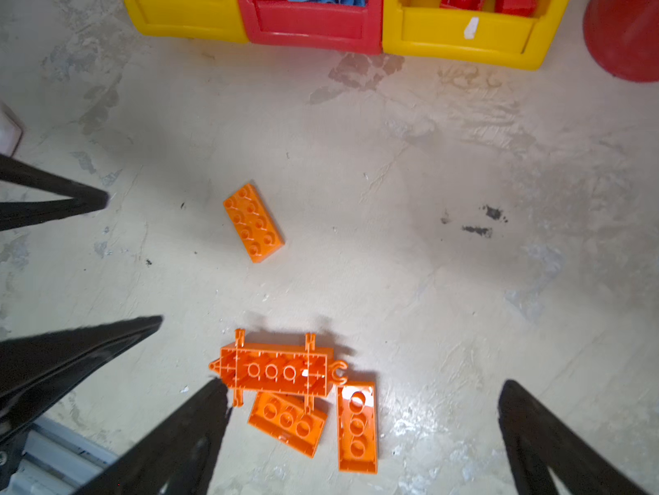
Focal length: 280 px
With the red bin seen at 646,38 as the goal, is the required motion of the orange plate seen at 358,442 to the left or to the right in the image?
right

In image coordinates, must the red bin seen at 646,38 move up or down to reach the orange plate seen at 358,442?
down

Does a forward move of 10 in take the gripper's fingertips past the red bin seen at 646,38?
yes

